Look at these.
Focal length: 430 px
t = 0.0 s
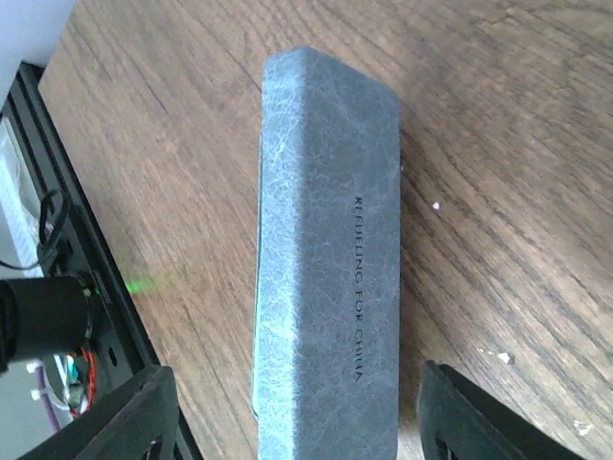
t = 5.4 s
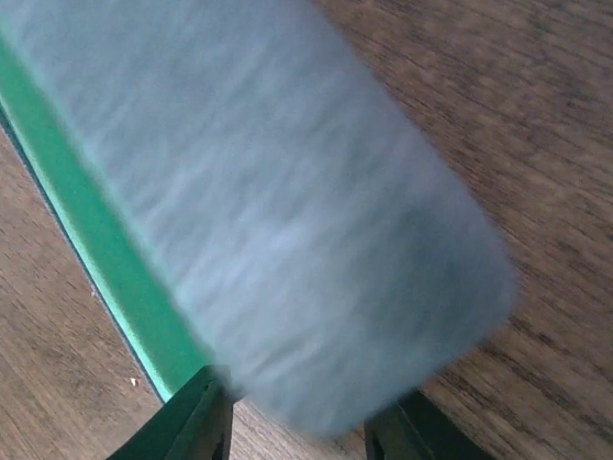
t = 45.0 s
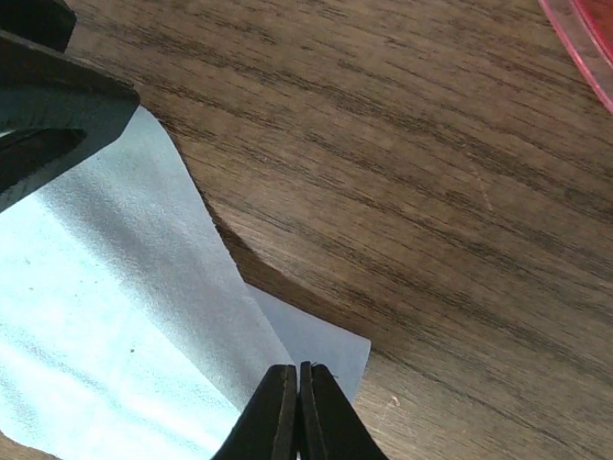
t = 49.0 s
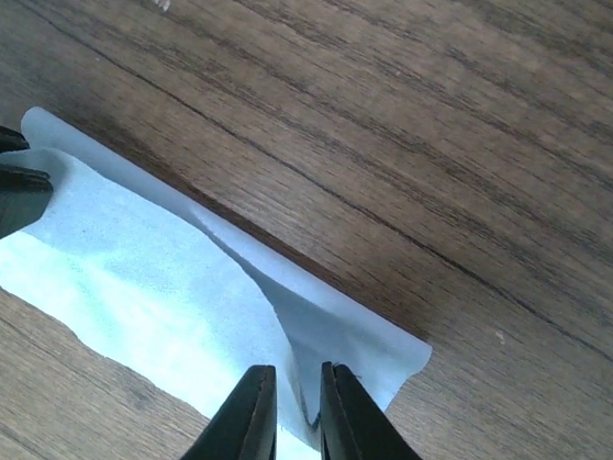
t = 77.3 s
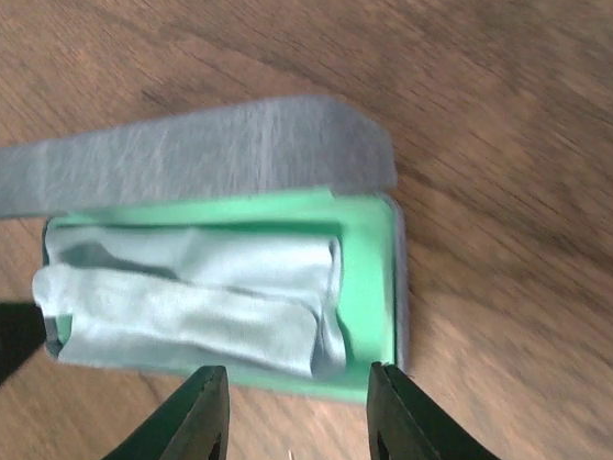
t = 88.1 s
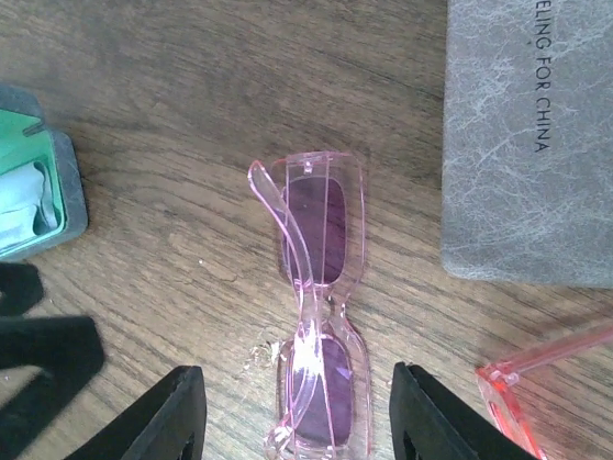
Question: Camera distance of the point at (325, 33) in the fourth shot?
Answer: about 4.5 in

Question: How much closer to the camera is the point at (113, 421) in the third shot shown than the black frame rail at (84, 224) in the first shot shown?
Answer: 9.2 in

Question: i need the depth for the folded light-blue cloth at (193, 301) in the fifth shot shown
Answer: about 6.7 in

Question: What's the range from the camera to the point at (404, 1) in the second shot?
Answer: about 4.1 in

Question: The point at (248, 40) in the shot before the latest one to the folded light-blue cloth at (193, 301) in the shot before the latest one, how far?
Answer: about 4.2 in

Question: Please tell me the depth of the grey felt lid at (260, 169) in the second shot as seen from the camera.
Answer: about 4.3 in

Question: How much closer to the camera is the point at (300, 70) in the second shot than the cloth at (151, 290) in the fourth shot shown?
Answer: 0.8 in

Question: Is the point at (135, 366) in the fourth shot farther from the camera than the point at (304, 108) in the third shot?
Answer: yes

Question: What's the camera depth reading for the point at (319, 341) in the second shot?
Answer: about 3.9 in

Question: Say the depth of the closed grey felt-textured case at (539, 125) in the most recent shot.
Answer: about 5.9 in

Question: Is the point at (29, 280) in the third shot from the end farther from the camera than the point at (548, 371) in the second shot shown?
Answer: yes

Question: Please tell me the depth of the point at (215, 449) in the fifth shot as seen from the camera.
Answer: about 3.4 in

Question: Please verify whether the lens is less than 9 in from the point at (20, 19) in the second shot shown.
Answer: yes

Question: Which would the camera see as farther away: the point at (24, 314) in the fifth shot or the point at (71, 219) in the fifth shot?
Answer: the point at (71, 219) in the fifth shot

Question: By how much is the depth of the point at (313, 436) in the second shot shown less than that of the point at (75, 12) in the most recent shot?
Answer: 6.0 in

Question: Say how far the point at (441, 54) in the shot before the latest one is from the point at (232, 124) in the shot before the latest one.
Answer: about 3.8 in

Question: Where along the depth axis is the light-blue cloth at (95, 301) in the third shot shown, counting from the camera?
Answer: about 5.1 in

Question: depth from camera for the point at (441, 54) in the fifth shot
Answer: about 5.6 in

